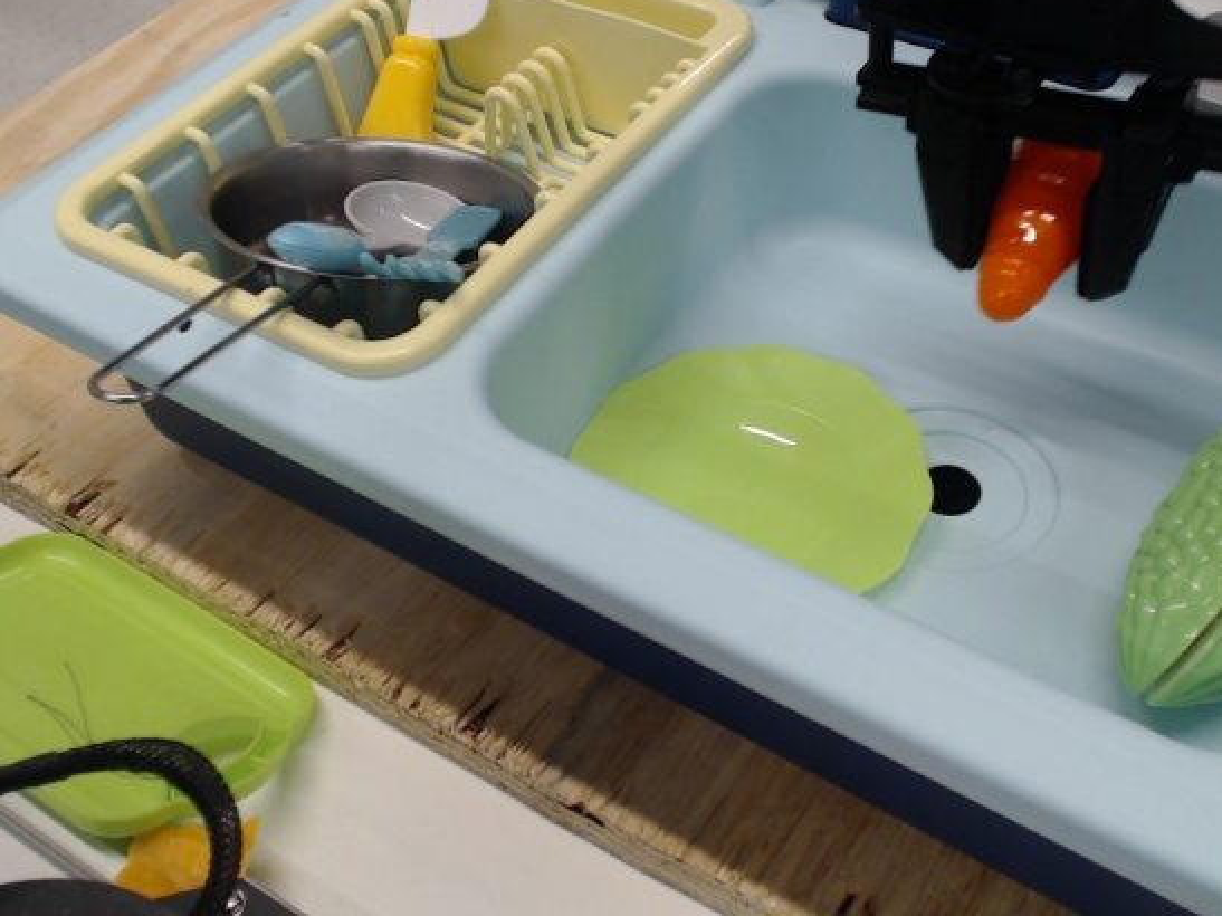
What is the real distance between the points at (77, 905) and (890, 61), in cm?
25.8
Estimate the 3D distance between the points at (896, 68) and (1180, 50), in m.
0.070
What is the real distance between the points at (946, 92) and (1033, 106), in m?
0.021
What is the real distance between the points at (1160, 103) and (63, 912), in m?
0.284
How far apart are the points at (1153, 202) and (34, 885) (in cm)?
27.7
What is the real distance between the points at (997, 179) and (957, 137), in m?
0.035
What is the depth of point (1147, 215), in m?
0.318
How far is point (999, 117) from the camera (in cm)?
33.1
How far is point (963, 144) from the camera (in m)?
0.329
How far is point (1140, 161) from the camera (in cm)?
31.0
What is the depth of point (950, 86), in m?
0.327
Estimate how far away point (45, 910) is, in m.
0.261
